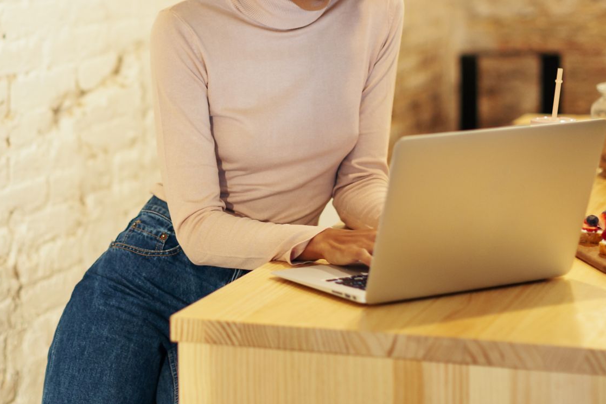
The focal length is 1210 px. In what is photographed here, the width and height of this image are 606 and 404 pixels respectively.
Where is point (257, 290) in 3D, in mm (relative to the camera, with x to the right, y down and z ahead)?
(-62, 119, 1655)

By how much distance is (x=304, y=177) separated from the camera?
2200 mm

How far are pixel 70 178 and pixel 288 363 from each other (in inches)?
54.7

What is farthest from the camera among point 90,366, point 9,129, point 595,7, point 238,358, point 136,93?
point 595,7

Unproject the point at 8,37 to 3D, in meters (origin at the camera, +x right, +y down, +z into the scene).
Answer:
(-0.62, -0.35, 2.52)

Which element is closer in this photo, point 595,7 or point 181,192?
point 181,192

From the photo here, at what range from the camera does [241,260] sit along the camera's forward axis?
6.36 ft

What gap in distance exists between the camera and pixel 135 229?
7.03 feet

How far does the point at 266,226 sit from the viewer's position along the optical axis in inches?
76.0

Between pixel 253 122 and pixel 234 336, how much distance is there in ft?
2.26

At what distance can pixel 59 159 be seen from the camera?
2727 millimetres

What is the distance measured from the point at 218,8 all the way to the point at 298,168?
12.6 inches

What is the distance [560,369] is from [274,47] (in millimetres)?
910

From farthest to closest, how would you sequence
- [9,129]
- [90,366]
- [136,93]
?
1. [136,93]
2. [9,129]
3. [90,366]

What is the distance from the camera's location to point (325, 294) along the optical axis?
5.35 ft

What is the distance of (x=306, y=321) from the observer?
151 cm

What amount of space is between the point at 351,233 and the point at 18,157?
1.05 m

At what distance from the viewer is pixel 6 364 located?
257cm

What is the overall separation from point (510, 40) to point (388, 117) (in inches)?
140

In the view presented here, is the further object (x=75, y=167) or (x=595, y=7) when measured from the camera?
(x=595, y=7)

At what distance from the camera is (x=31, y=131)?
8.57ft

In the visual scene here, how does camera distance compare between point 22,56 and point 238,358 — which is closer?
point 238,358

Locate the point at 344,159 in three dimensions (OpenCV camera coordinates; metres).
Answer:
(0.08, -0.08, 2.26)
